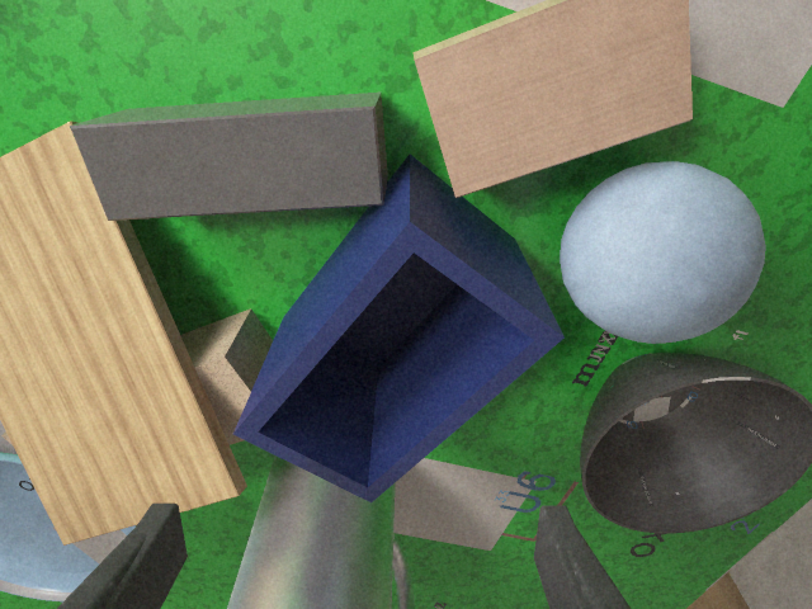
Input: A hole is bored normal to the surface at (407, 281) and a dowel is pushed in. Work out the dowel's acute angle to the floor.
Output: 90°
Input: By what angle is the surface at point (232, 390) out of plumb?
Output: 90°
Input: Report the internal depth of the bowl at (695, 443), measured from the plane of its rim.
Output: 49 mm
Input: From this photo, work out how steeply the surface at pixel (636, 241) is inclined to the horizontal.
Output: 50°
